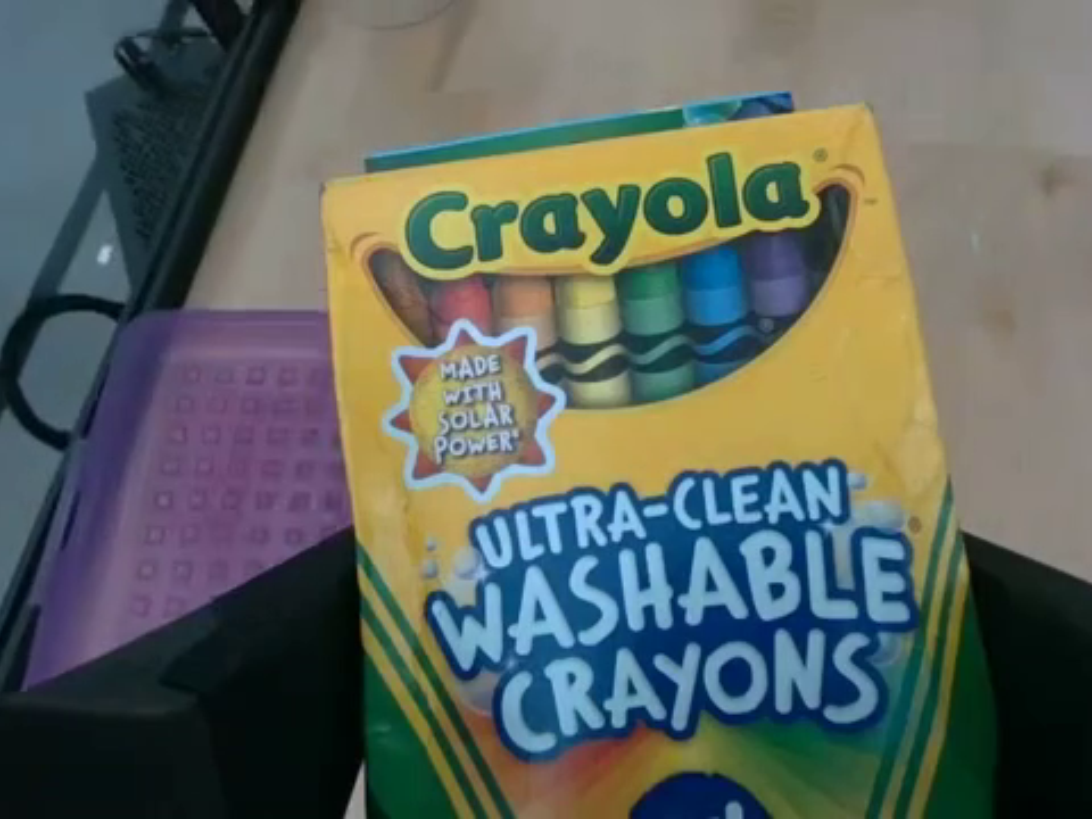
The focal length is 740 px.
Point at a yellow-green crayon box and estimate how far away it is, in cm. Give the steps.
Position in the image: (640, 476)
Edge pixels: (353, 501), (942, 450)
Apparent size = sqrt((942 - 353)^2 + (501 - 450)^2) = 591 px
Actual size: about 6.8 cm
Distance from the camera = focal length * actual size / apparent size = 740 * 6.8 / 591 = 8.5 cm
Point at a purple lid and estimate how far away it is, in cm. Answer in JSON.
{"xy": [210, 476], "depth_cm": 36.9}
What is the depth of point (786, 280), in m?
0.088
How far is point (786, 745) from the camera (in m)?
0.077
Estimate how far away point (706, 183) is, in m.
0.091
